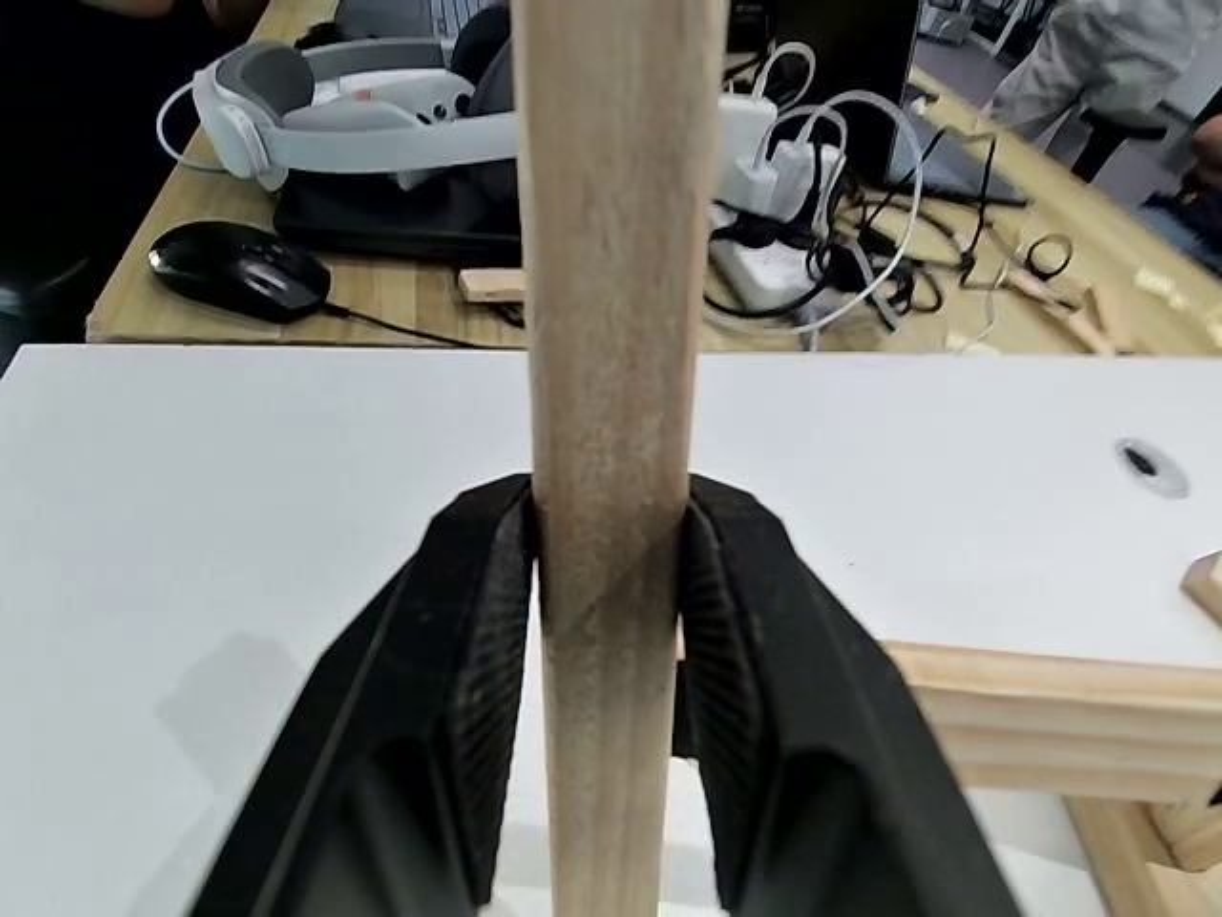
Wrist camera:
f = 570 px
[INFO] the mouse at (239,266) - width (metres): 0.061
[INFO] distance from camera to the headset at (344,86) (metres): 0.484
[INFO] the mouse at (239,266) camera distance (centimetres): 36.9
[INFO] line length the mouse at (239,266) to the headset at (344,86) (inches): 8.8
